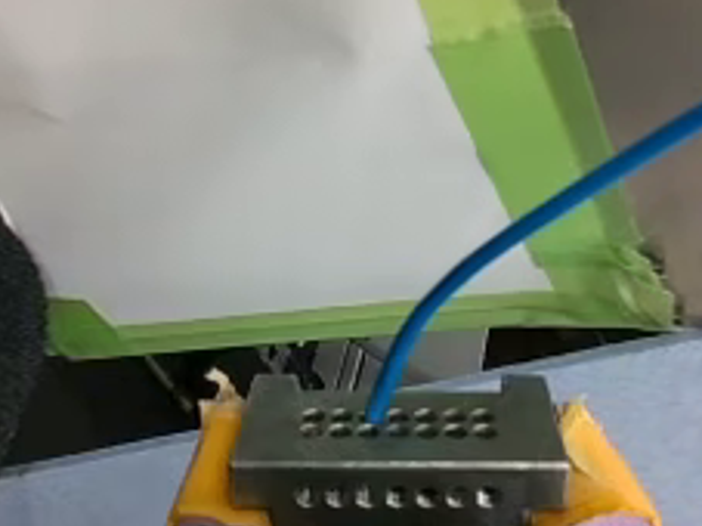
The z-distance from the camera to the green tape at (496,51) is 11.3 inches.
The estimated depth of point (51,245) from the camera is 18.2 inches.
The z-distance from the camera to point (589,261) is 13.9 inches.
